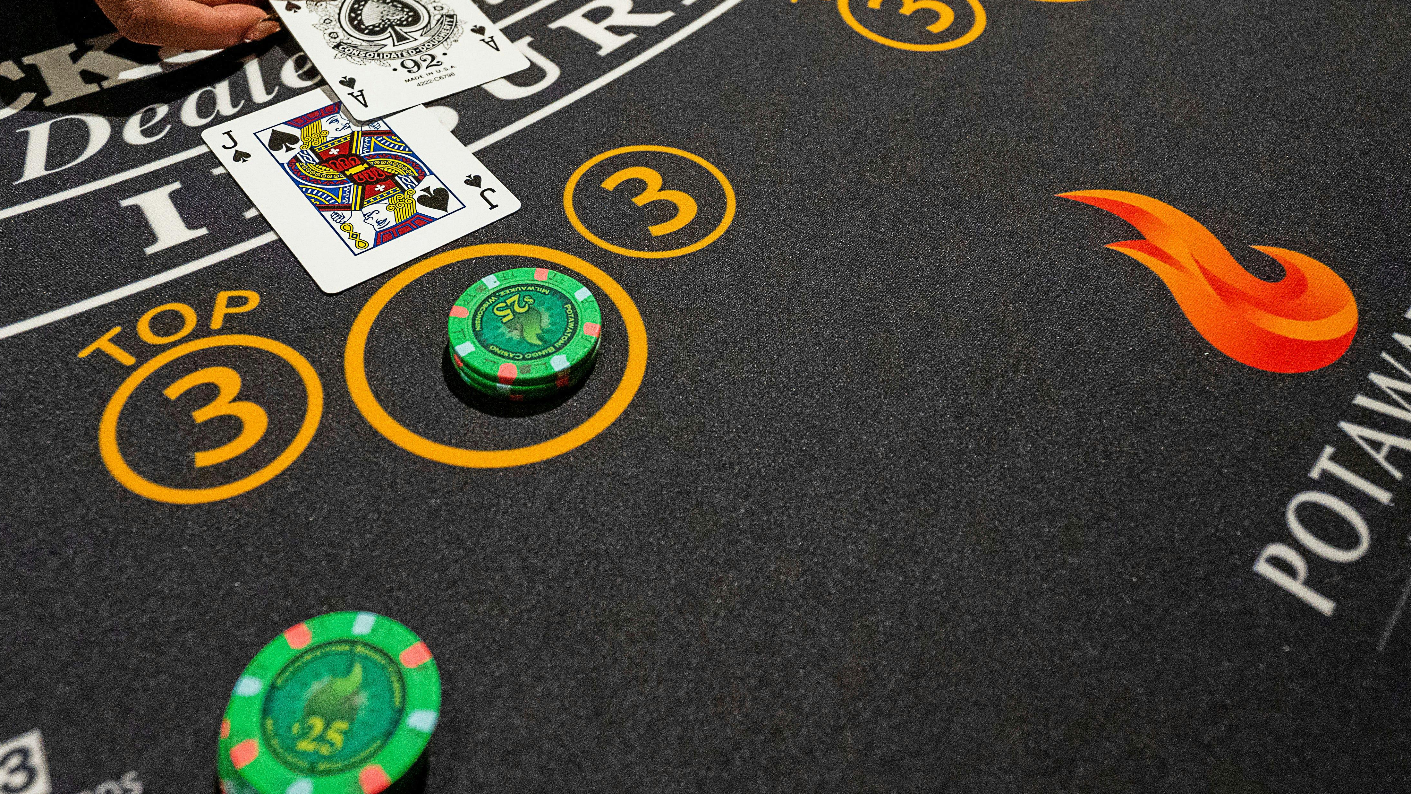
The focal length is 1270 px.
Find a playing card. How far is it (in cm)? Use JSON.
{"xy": [358, 184], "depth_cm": 32.5}
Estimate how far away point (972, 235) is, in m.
0.323
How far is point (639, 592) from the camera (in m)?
0.255
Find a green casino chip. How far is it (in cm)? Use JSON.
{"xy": [328, 717], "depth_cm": 23.0}
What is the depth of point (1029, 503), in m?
0.272
